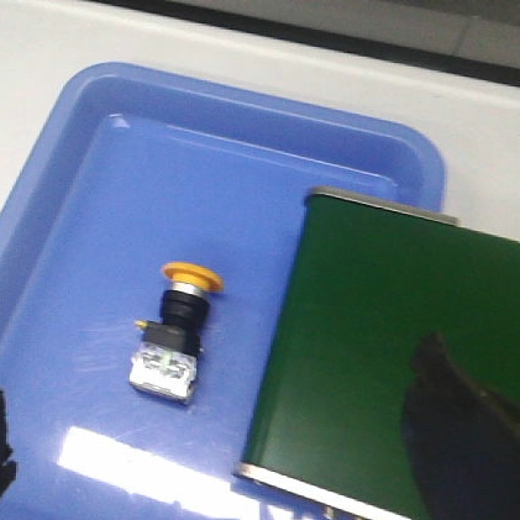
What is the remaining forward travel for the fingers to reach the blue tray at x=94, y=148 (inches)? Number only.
13.6
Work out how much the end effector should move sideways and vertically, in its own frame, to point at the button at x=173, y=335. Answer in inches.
left by 0.6, then down by 3.3
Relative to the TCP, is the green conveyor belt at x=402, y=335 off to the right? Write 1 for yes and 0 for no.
1
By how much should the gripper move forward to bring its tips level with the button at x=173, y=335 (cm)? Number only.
21.3
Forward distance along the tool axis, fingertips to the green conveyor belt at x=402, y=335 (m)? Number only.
0.177
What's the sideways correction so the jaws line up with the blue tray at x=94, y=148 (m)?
left by 0.074
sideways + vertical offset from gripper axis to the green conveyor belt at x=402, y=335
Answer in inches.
right by 4.0, then down by 2.6
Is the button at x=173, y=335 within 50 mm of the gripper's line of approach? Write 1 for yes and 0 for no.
0
